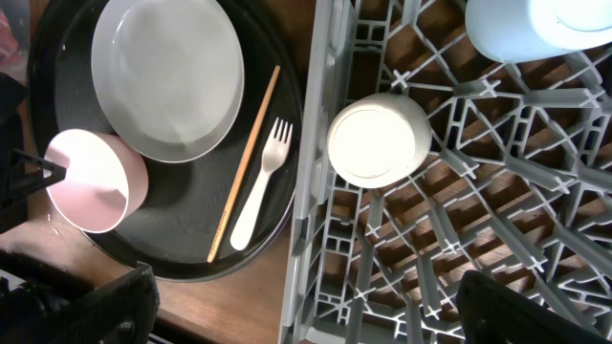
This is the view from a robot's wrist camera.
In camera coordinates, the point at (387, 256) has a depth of 31.2 centimetres.
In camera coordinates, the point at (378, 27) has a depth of 26.3 centimetres.
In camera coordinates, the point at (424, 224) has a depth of 29.6 centimetres.
